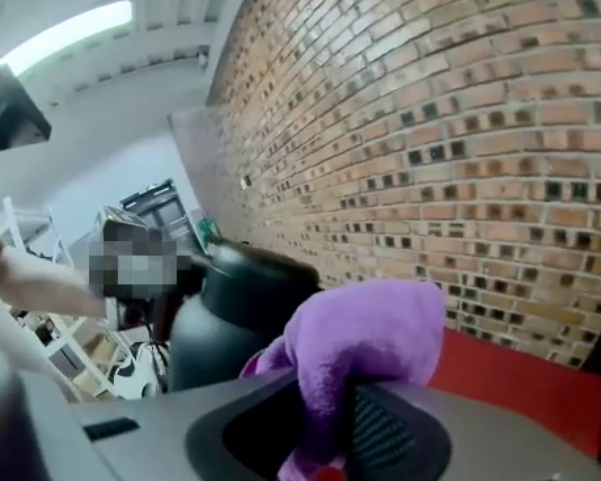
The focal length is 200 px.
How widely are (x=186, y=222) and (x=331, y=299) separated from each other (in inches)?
261.65

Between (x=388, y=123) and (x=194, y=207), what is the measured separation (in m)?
5.912

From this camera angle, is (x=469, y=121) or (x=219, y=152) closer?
(x=469, y=121)

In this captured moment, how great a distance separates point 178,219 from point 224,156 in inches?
189.88

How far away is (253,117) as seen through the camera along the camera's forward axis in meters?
1.263

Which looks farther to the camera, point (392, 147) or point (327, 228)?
point (327, 228)

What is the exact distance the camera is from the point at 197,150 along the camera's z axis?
3257mm

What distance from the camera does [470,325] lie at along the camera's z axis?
0.545m

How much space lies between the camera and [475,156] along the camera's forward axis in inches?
15.48

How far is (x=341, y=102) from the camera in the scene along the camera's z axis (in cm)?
68.6

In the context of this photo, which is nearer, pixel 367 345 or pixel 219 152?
pixel 367 345

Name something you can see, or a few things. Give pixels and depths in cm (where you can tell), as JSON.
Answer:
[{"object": "cloth", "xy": [358, 341], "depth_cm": 8.0}, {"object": "kettle", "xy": [227, 315]}]

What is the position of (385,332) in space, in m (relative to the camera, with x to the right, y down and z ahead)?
(0.040, 0.043, 0.081)

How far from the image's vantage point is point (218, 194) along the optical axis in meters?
3.160

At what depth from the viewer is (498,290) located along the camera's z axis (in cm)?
43.3

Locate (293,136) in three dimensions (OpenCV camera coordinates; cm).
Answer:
(-4.2, -55.0, 100.9)

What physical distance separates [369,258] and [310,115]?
0.724 m

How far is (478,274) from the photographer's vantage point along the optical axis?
48.3 centimetres
